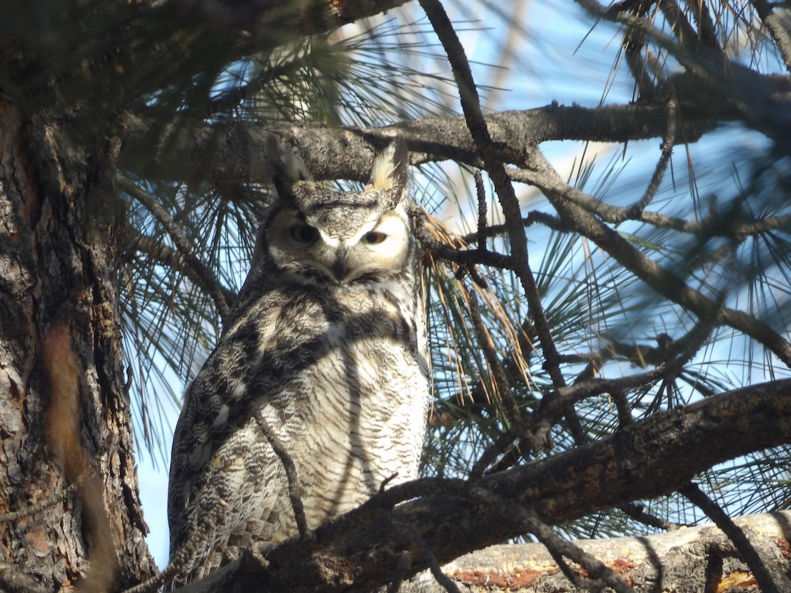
Q: Which is at a greater distance from the camera, the surface at (200, 36) or the surface at (202, 421)? Answer in a sentence.
A: Ranking the surface at (200, 36) and the surface at (202, 421) by depth, the farther comes out as the surface at (202, 421).
Q: Which is at a greater distance from the camera, the surface at (761, 196) or the great horned owl at (307, 369)? Answer in a sentence.
A: Ranking the surface at (761, 196) and the great horned owl at (307, 369) by depth, the farther comes out as the great horned owl at (307, 369).
Q: Which is at a greater distance from the camera, the twig at (179, 244) or the surface at (770, 396)? Answer in a sentence.
A: Ranking the twig at (179, 244) and the surface at (770, 396) by depth, the farther comes out as the twig at (179, 244).
